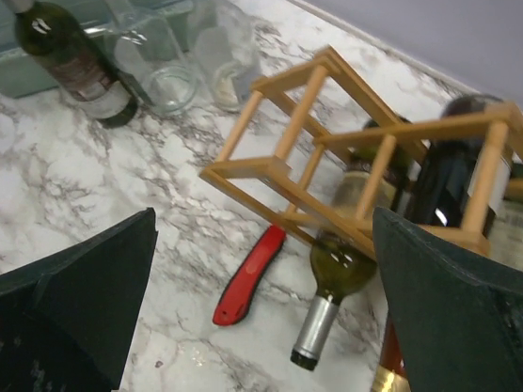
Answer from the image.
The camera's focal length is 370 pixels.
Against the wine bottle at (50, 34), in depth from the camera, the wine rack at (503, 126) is closer.
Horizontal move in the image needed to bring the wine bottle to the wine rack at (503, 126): right.
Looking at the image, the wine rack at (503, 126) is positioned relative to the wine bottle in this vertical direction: down.
